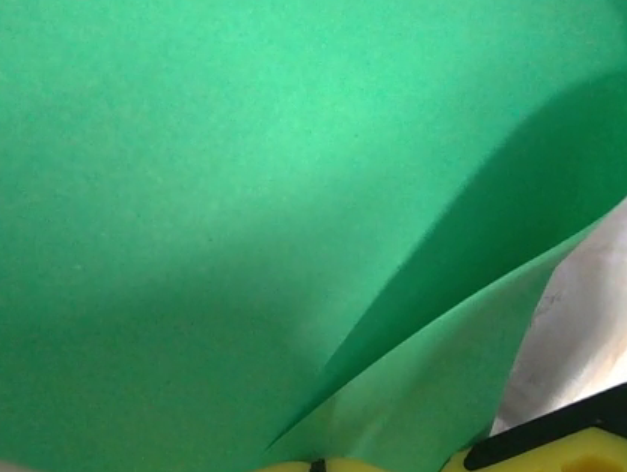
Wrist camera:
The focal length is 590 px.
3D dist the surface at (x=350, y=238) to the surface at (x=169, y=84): 3.4 cm.
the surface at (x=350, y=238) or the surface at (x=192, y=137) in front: The surface at (x=192, y=137).
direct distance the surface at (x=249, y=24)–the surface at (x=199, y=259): 2.6 cm.
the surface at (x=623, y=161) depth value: 13.3 cm.
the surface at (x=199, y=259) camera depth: 6.7 cm.
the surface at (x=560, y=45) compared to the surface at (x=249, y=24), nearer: The surface at (x=249, y=24).
